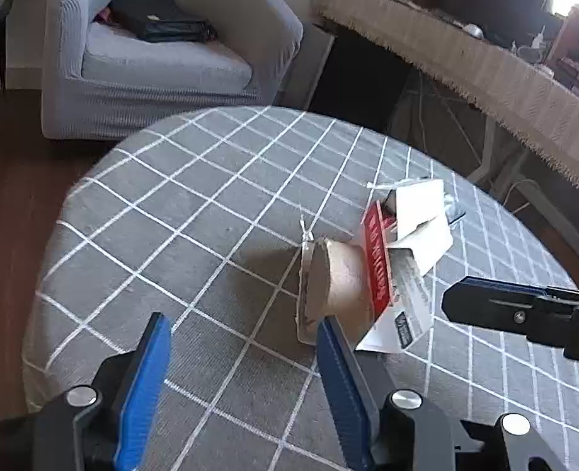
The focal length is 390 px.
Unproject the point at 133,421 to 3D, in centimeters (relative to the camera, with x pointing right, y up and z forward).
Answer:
(-3.3, -4.1, 7.3)

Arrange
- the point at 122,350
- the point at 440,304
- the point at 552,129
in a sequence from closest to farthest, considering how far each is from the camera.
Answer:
the point at 122,350, the point at 440,304, the point at 552,129

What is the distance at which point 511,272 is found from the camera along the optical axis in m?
0.322

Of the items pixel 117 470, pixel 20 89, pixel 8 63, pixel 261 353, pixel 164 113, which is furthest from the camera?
pixel 20 89

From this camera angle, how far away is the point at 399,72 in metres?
1.623

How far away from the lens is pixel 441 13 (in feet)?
4.836

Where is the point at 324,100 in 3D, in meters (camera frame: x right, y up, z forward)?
(0.157, 0.576, 1.594)

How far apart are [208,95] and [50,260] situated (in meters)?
0.947

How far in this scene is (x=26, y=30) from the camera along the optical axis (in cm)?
108.1

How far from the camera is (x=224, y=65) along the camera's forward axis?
999mm

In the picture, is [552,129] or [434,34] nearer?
[552,129]

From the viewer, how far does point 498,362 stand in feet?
0.735

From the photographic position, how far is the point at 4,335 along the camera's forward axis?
0.574 m

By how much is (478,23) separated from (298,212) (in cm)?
156.6

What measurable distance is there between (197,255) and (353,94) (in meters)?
1.588

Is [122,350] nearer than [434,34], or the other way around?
[122,350]

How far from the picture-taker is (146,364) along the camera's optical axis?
3.47 inches

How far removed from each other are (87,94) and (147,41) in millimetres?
261

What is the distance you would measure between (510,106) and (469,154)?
603 millimetres

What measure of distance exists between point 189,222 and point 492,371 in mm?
214

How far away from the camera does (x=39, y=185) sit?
2.944 ft

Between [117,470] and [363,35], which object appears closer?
[117,470]

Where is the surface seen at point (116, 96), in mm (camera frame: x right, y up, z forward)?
(-442, 364, 889)
